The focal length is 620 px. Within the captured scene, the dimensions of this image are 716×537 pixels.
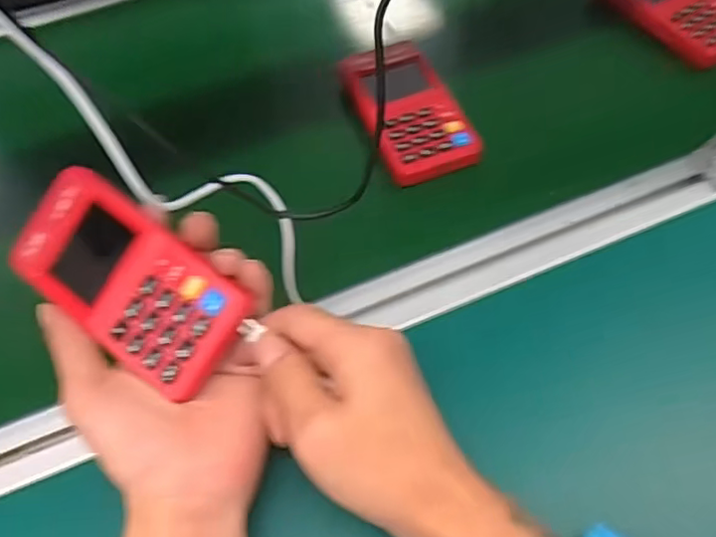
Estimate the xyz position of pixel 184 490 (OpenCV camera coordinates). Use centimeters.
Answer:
(-8.4, 10.8, 30.1)

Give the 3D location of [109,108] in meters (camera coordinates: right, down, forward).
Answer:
(-0.235, -0.151, 0.587)

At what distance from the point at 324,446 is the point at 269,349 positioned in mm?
66

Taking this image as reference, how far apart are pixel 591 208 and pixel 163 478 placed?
32.9cm

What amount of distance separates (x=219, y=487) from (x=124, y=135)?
404 millimetres

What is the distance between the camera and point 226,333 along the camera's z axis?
0.323 metres

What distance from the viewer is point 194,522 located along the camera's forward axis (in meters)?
0.297

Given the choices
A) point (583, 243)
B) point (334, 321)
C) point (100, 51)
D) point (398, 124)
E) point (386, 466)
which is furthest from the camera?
point (100, 51)

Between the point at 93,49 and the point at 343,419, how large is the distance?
462 mm

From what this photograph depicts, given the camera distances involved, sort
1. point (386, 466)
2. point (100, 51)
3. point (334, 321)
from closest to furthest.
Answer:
point (386, 466) → point (334, 321) → point (100, 51)

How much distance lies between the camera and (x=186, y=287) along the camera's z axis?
1.056ft

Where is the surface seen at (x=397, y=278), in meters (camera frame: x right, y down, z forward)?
(0.027, 0.007, 0.424)

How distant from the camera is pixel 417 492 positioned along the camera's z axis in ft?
0.883

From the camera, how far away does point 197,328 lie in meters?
0.319

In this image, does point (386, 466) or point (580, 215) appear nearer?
point (386, 466)

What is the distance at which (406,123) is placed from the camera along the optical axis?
467mm

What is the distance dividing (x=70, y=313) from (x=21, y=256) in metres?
0.047

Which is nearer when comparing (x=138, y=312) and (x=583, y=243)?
(x=138, y=312)

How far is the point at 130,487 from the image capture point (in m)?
0.302

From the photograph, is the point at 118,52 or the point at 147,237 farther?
the point at 118,52

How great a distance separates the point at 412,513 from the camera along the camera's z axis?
0.269 metres

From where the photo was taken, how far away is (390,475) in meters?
0.269
